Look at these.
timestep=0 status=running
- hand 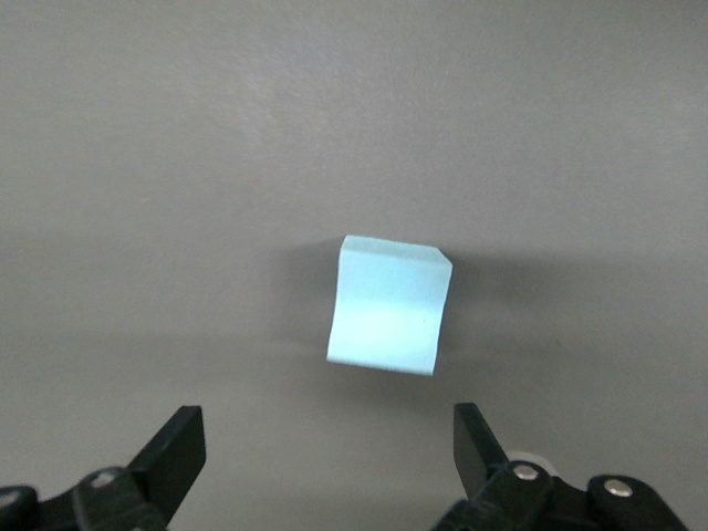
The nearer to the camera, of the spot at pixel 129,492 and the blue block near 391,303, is the spot at pixel 129,492.
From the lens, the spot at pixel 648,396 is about 28.7 cm away.
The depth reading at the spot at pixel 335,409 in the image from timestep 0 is 29.8 cm.
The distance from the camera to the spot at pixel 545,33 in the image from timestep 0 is 24.3 cm.
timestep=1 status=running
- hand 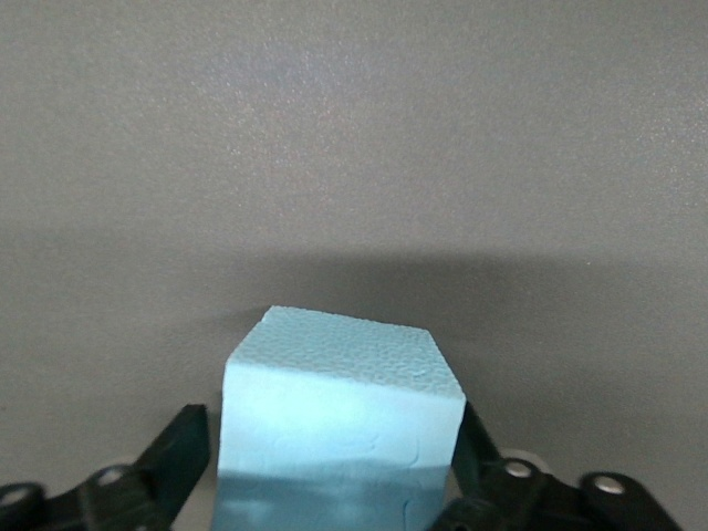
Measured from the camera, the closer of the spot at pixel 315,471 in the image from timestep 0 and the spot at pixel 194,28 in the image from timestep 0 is the spot at pixel 194,28 in the image from timestep 0.
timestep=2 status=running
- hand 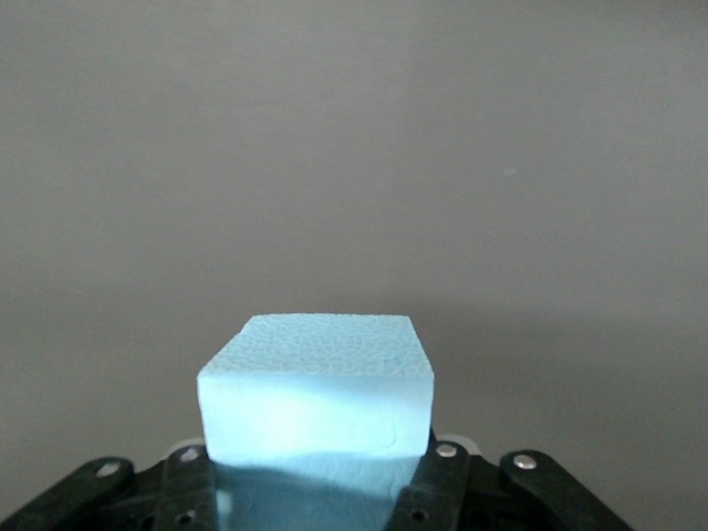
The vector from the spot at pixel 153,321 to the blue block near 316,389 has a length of 49.5 cm.
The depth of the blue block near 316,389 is 11.8 cm.
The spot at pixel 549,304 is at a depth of 52.8 cm.
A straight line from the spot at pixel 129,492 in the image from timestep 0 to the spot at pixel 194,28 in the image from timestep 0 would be 25.0 cm long.
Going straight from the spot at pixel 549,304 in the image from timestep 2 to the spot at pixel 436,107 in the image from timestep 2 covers 27.4 cm.
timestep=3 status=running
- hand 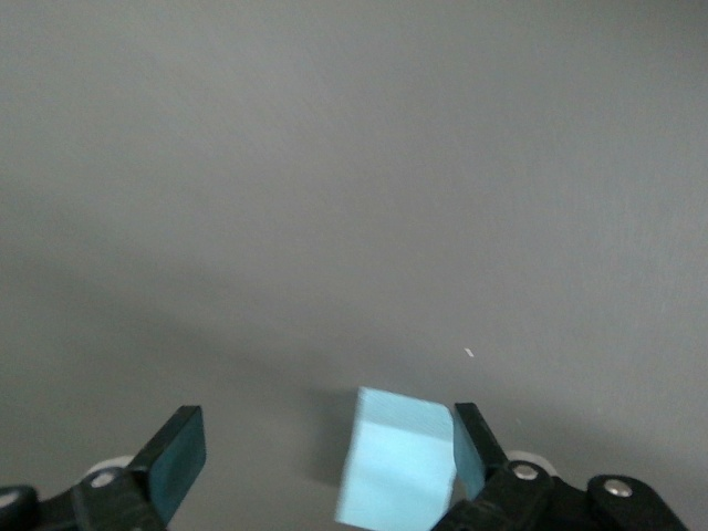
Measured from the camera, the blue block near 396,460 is 28.7 cm away.
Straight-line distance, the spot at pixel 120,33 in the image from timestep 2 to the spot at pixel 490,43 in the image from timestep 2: 40.3 cm.
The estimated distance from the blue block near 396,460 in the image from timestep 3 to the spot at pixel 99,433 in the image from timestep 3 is 21.8 cm.
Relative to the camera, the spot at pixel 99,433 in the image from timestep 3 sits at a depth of 31.3 cm.
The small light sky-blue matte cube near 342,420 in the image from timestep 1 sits 10.6 cm from the camera.
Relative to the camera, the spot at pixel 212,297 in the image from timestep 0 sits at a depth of 28.5 cm.
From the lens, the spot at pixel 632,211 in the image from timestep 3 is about 27.9 cm away.
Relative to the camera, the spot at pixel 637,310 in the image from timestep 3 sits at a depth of 28.3 cm.
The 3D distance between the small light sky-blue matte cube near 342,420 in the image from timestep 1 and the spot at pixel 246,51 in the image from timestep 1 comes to 12.0 cm.
